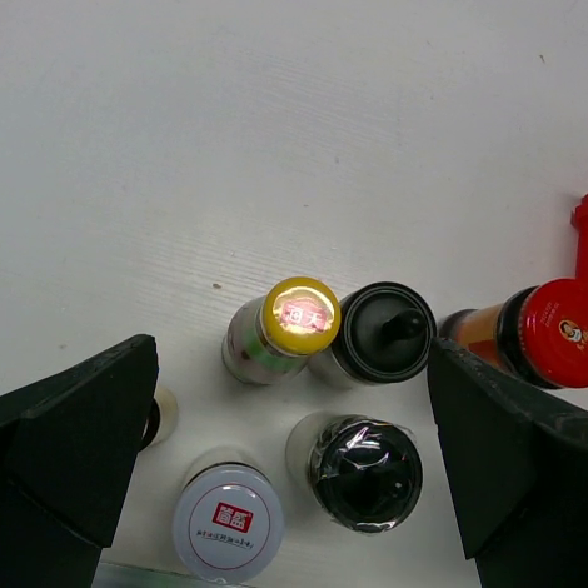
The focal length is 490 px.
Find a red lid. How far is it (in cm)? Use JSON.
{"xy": [568, 324], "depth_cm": 28.8}
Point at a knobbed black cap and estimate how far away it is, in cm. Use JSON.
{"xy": [382, 344], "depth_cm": 28.6}
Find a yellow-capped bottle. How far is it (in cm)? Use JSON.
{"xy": [289, 324], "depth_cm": 19.9}
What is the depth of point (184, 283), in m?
0.379
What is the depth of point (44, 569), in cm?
8.9
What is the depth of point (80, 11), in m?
0.406
